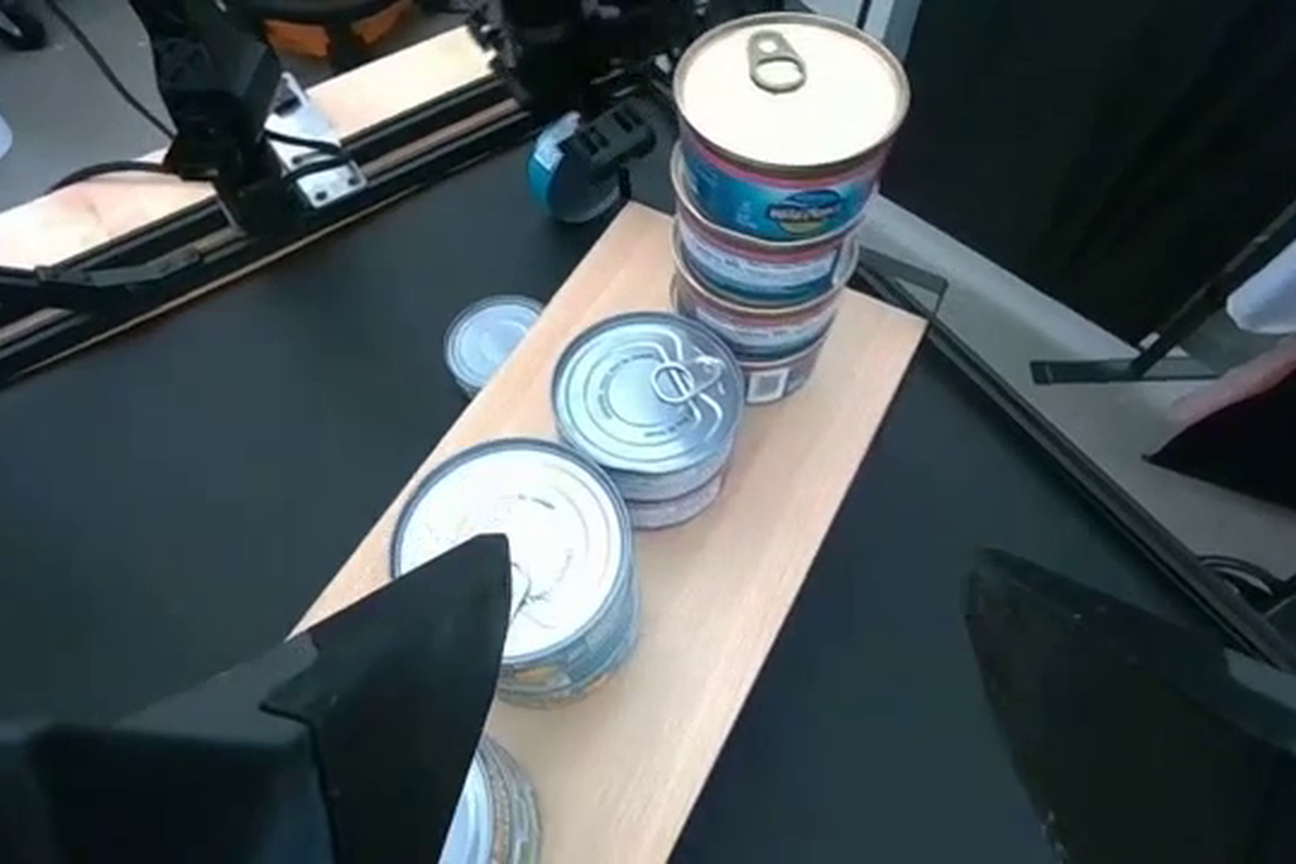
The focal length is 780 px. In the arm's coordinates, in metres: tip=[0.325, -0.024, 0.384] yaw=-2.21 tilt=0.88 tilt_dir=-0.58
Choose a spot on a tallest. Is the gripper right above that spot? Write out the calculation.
Tallest: at (786, 178)
Where the gripper would land: (735, 803)
Offset right in the image ≈ 0.023 m
Offset up in the image ≈ 0.178 m
Image right, in the arm's axes = (cos(yaw), sin(yaw)) = (cos(-2.21), sin(-2.21)) = (-0.597, -0.803)
Image up, in the arm's axes = (-sin(yaw), cos(yaw)) = (0.803, -0.597)
Move = offset right × image right + offset up × image up = 0.023 × (-0.597, -0.803) + 0.178 × (0.803, -0.597) = (0.129, -0.125) m
Goal = tip + move = (0.325, -0.024) + (0.129, -0.125) = (0.454, -0.149) m
Distance to move = √(0.129² + (-0.125)²) = 0.180 m
Lined up (within 0.02 m)? 0.180 ≥ 0.02, so no
